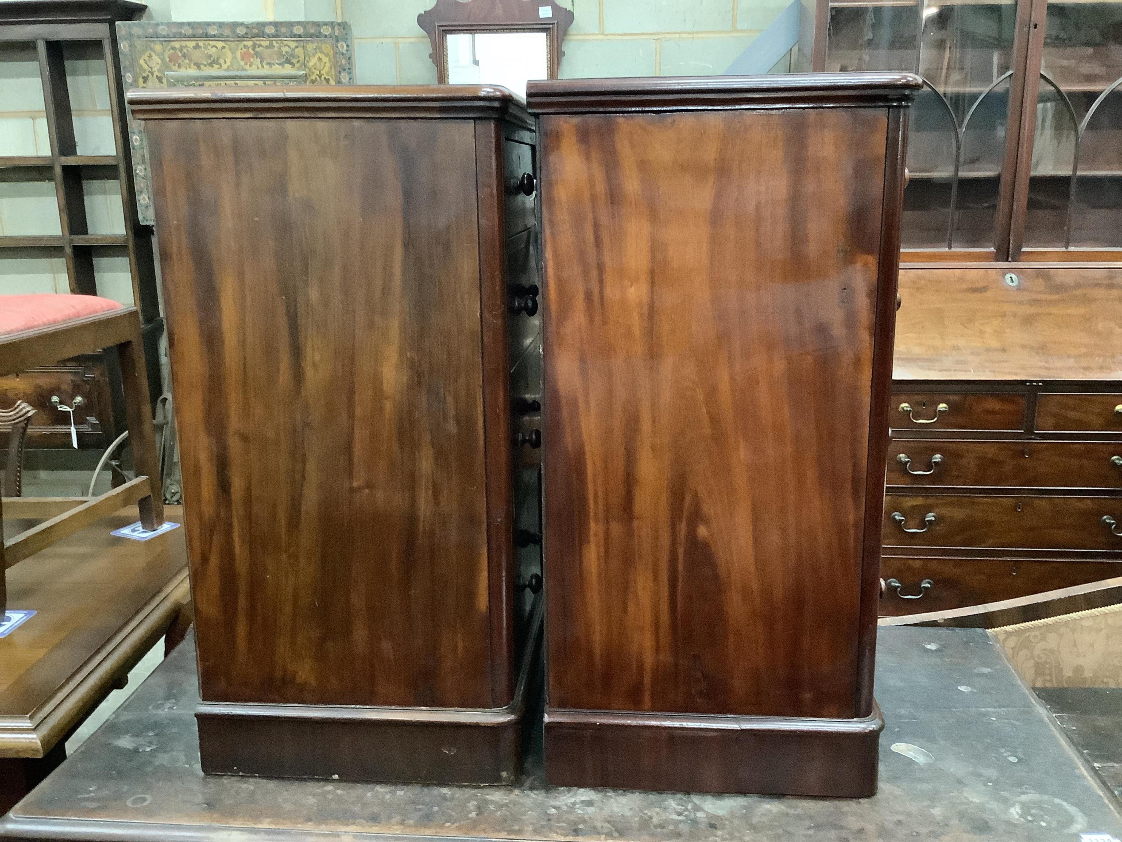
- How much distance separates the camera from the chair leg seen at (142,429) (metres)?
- 2.22 m or so.
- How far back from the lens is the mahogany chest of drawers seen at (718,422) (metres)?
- Close to 1.38 m.
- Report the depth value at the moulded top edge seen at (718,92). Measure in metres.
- 1.31 m from the camera.
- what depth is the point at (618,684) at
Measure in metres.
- The depth is 1.44 m.
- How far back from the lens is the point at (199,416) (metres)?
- It's about 1.42 m away.
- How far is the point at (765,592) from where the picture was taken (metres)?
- About 1.41 m from the camera.
